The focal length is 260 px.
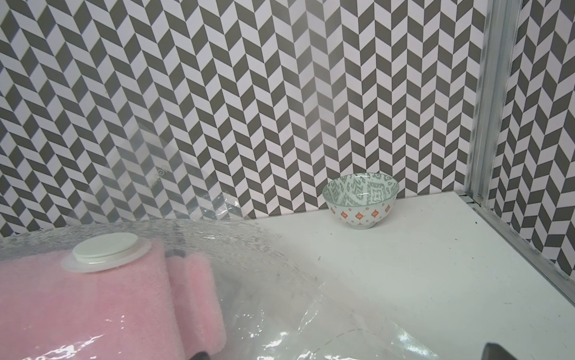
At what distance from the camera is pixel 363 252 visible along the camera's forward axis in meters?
0.36

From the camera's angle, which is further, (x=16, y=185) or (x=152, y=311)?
(x=16, y=185)

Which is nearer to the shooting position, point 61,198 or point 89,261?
point 89,261

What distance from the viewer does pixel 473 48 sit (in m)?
0.40

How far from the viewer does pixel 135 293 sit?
21.8cm

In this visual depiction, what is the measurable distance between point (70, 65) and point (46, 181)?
7.95 inches

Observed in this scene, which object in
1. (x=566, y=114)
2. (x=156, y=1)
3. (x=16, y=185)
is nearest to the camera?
(x=566, y=114)

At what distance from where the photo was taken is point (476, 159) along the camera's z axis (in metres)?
0.44

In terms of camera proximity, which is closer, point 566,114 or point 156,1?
point 566,114

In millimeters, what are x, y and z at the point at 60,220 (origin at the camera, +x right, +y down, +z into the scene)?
(-419, 73, 529)

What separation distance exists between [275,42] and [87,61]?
11.03 inches

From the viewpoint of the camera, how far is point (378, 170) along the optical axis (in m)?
0.47

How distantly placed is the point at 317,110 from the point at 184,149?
0.24 meters

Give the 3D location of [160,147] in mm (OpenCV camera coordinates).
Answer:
(-212, -49, 479)

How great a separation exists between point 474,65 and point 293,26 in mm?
291

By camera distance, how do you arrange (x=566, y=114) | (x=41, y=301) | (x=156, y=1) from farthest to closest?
1. (x=156, y=1)
2. (x=566, y=114)
3. (x=41, y=301)

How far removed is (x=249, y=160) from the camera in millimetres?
479

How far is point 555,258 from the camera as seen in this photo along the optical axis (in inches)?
12.33

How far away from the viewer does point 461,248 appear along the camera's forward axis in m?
0.34

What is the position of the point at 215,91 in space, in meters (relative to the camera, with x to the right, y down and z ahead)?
(-0.111, -0.128, 0.445)

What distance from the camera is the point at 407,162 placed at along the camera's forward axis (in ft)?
1.53

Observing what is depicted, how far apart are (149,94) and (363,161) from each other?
36.4 cm

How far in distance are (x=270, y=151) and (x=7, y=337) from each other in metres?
0.36
